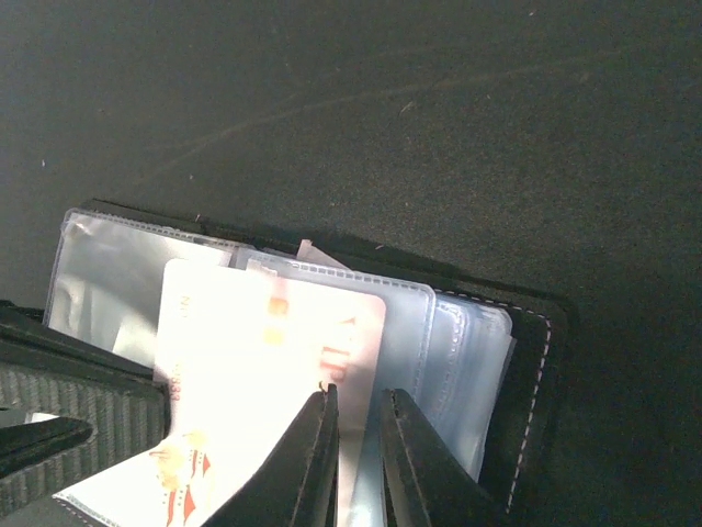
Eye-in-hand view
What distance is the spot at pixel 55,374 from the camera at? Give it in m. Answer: ~0.090 m
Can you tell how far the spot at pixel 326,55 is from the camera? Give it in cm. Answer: ~11.9 cm
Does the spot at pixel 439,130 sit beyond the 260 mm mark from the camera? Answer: no
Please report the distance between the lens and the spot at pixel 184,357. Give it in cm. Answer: ~10.9 cm
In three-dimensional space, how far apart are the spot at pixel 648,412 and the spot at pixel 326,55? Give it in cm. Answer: ~11.5 cm
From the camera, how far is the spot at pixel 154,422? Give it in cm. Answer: ~10.3 cm
